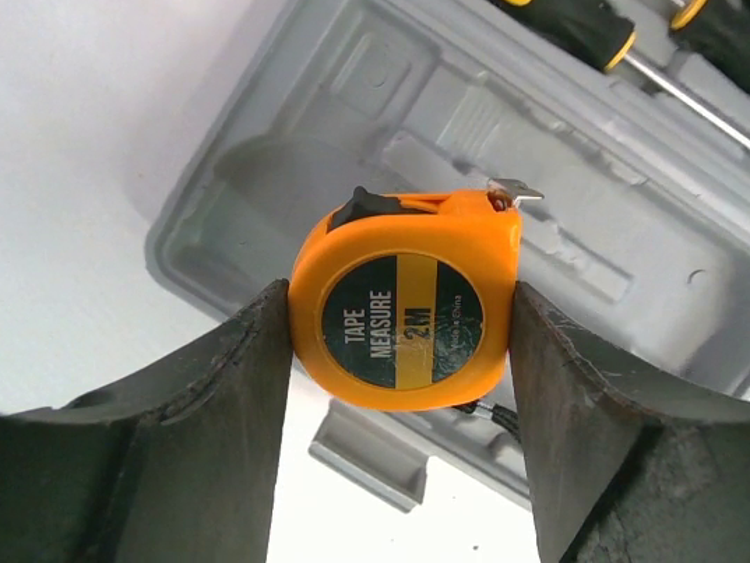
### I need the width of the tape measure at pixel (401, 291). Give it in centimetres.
Edge to edge, the tape measure at pixel (401, 291) spans 5 centimetres.

